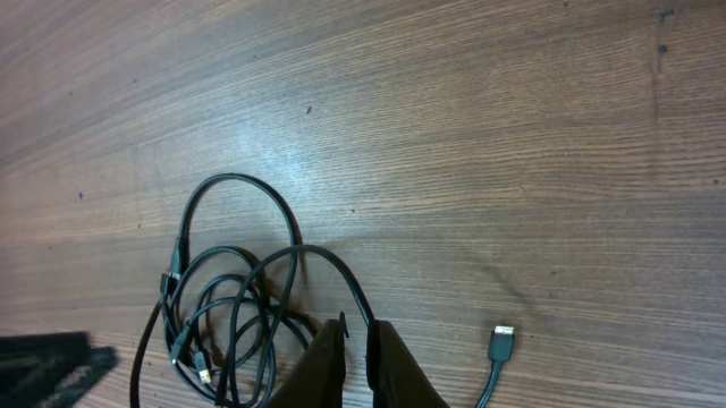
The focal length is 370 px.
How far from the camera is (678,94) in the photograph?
0.21 m

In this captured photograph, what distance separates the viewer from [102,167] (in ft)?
1.46

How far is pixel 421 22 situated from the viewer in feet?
0.90

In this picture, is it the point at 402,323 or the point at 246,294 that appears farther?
the point at 246,294

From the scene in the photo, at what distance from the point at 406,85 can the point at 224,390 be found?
31.0 centimetres

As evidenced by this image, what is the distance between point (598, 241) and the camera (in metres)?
0.23

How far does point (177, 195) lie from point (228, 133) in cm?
9.6

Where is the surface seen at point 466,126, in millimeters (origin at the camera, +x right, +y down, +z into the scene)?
(77, -55, 263)

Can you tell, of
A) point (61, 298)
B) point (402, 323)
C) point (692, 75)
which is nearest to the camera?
point (692, 75)

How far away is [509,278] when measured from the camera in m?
0.26

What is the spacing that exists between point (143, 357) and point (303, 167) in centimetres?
31.2

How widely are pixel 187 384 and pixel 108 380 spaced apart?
0.523ft

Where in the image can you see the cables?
(227, 306)

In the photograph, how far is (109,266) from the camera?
0.45 meters

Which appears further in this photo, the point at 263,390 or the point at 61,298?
the point at 61,298

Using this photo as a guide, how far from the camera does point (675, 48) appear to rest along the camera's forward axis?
0.21 m

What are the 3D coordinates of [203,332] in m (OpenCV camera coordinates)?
(-0.163, 0.136, 0.383)

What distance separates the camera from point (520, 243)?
9.90 inches
